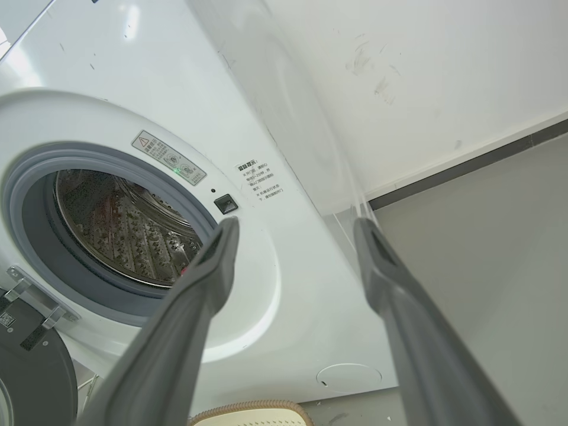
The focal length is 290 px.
foreground pick, the surface at (397, 169) vs the surface at (491, 60): the surface at (491, 60)
dist the surface at (383, 78) to the surface at (344, 210): 523 millimeters
more distant of the surface at (22, 63) / the surface at (344, 210): the surface at (344, 210)
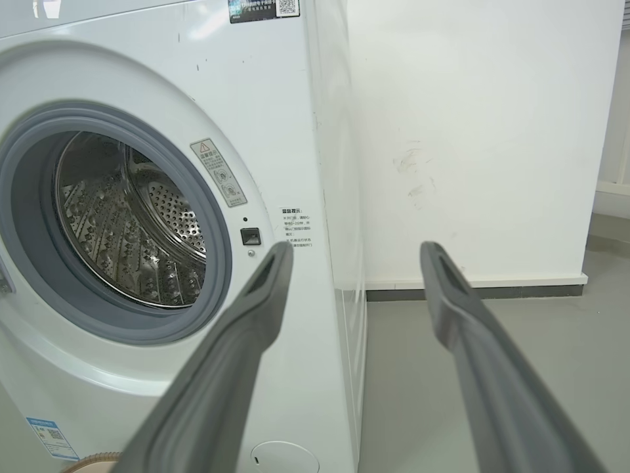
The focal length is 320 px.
foreground pick, the surface at (220, 370) vs the surface at (481, 251): the surface at (220, 370)
dist the surface at (581, 34) to the surface at (419, 307): 855 millimeters
more distant of the surface at (50, 355) / the surface at (419, 307): the surface at (419, 307)
